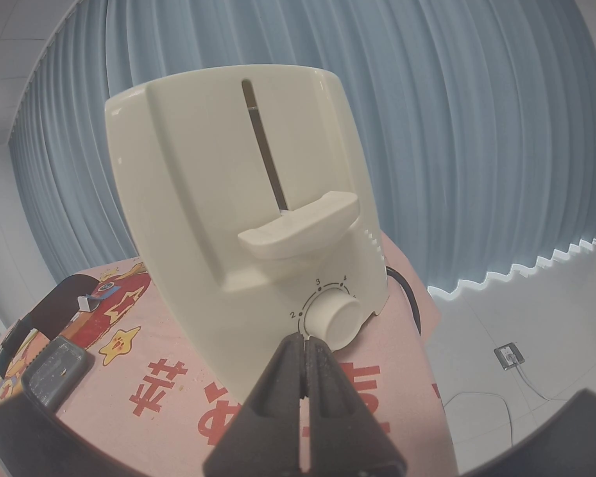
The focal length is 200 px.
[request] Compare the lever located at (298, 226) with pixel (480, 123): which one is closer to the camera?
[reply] the lever located at (298, 226)
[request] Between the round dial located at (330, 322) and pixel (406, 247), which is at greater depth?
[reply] pixel (406, 247)
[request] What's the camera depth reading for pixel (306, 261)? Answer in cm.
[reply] ~8.8 cm
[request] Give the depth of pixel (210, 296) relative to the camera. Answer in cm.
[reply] ~6.7 cm
